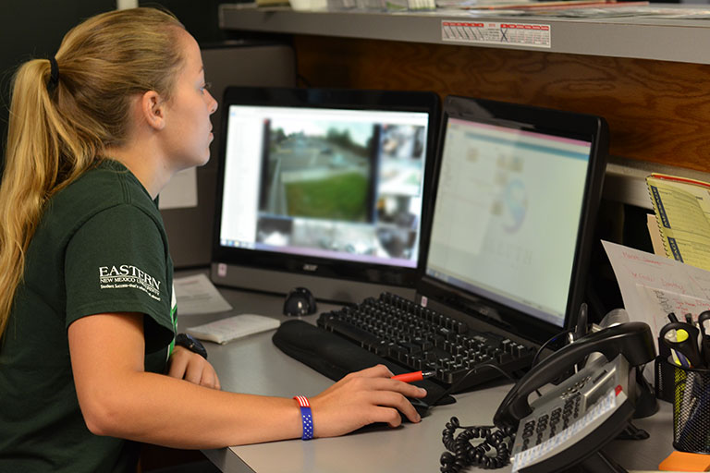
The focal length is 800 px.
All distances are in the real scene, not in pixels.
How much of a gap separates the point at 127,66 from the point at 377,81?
89cm

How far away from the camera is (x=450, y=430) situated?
1005mm

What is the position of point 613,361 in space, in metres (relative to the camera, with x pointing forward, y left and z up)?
(0.88, -0.28, -0.14)

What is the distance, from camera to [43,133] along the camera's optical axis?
112 centimetres

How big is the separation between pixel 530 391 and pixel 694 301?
0.24 meters

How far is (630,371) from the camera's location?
0.85 m

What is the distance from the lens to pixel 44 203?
43.1 inches

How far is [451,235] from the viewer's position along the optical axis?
145cm

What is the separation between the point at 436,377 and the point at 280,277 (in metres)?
0.60

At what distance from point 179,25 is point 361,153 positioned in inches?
20.3

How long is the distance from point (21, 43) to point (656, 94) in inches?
54.8

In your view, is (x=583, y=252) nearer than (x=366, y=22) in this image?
Yes

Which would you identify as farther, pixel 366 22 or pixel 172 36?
pixel 366 22

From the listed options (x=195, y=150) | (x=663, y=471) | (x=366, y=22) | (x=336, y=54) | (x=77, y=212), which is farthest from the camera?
(x=336, y=54)

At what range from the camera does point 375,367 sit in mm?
1115

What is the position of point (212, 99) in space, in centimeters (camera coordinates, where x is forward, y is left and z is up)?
(130, 23, 22)

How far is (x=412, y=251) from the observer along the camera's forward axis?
1.57 metres

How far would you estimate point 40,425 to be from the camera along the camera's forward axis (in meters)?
1.12

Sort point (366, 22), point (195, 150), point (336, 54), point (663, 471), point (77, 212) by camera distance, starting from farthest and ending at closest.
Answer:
point (336, 54)
point (366, 22)
point (195, 150)
point (77, 212)
point (663, 471)

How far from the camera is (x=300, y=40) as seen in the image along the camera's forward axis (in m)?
2.13

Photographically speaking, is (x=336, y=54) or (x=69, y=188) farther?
(x=336, y=54)

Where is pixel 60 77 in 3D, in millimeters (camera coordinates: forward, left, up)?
(1143, 419, 227)

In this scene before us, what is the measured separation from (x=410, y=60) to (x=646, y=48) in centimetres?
78
